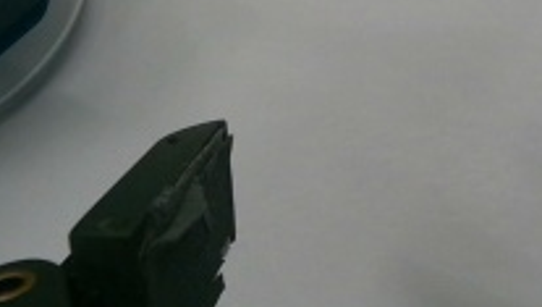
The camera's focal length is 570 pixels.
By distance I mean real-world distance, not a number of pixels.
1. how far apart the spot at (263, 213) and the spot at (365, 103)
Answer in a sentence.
The Euclidean distance from the spot at (263, 213) to the spot at (365, 103) measures 4.7 centimeters.
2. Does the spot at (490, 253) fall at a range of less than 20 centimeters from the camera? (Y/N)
Y
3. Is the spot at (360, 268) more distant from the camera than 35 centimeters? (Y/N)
N
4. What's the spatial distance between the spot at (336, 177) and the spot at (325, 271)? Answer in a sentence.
Measured in 3D, the distance from the spot at (336, 177) to the spot at (325, 271) is 2.8 centimeters.
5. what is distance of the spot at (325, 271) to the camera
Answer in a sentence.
The spot at (325, 271) appears at a camera distance of 15.2 centimeters.
